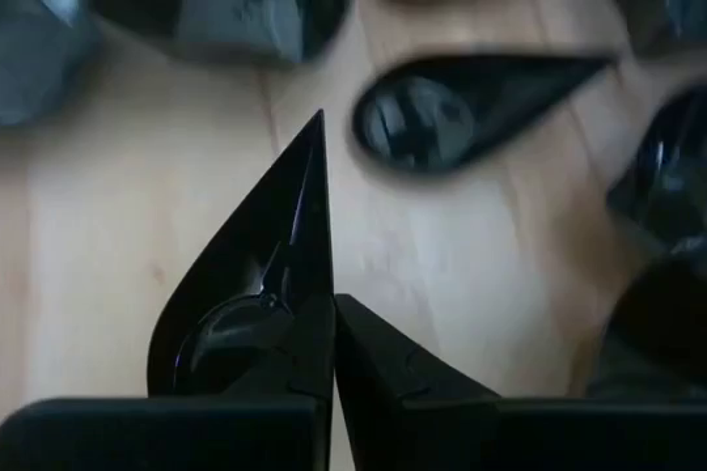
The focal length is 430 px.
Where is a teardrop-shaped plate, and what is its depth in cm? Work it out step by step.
Location: (451, 105)
Edge pixels: (479, 55), (484, 155)
Apparent size = sqrt((484 - 479)**2 + (155 - 55)**2) = 100 px
Real size ~ 4.0 cm
Depth = focal length * real size / apparent size = 430 * 4.0 / 100 = 17.2 cm
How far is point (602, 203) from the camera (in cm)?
15.7
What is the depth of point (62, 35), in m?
0.160
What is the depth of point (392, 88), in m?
0.165
